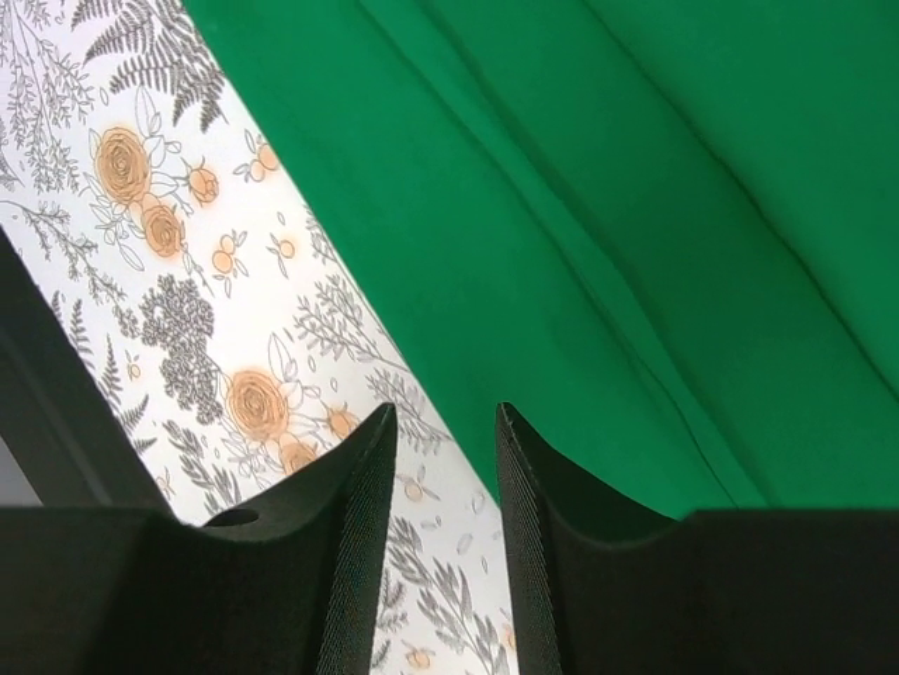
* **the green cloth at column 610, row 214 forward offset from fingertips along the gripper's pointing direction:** 8.7cm
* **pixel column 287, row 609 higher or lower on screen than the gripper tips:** lower
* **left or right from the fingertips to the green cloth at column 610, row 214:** right
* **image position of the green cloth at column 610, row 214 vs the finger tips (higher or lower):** higher
